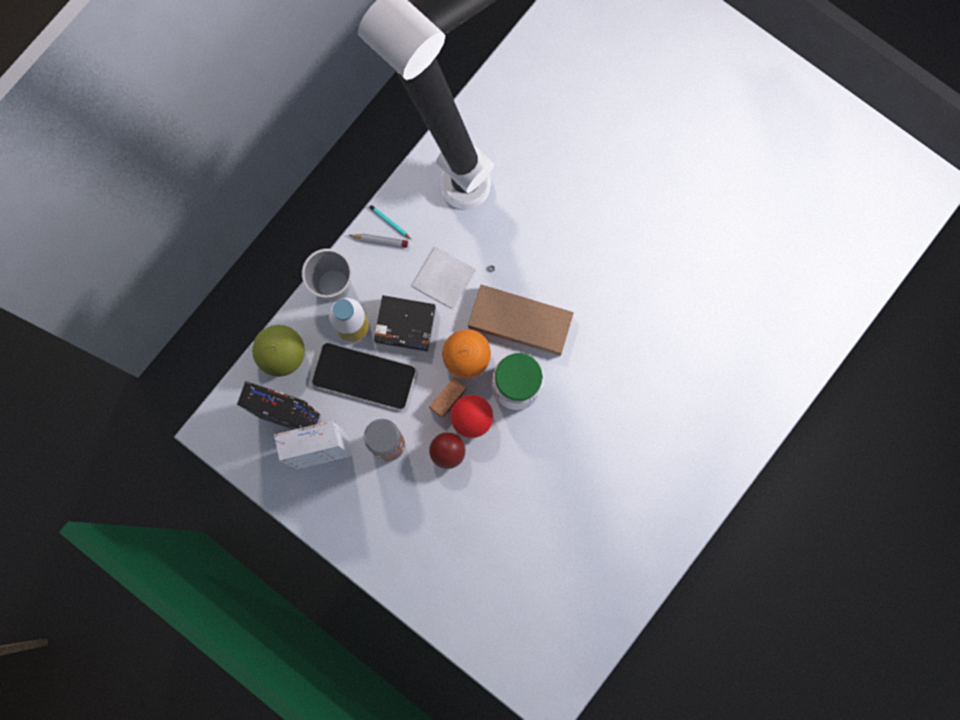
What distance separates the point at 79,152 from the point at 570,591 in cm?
98.8

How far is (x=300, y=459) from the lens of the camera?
171.4cm

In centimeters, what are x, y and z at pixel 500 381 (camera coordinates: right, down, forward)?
(3.1, 3.2, 175.9)

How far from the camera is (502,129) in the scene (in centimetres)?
192.9

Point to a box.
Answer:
(313, 445)

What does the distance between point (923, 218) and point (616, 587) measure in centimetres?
77.4

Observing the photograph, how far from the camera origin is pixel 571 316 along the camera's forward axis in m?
1.85

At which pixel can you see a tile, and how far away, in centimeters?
(443, 277), 188.7 centimeters

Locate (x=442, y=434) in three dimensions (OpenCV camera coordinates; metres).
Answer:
(-0.057, 0.114, 1.807)

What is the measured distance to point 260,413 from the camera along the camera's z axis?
170.5 cm

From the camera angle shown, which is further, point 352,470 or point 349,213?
point 349,213

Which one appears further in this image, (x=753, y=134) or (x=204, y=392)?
(x=204, y=392)

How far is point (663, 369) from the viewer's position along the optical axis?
186.6 cm

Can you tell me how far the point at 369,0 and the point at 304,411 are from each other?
0.98 meters

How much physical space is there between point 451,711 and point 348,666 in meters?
0.29

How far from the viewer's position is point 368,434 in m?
1.71

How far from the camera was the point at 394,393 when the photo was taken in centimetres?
185.1

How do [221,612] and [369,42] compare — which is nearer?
[369,42]

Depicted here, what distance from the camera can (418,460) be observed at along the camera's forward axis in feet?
6.04
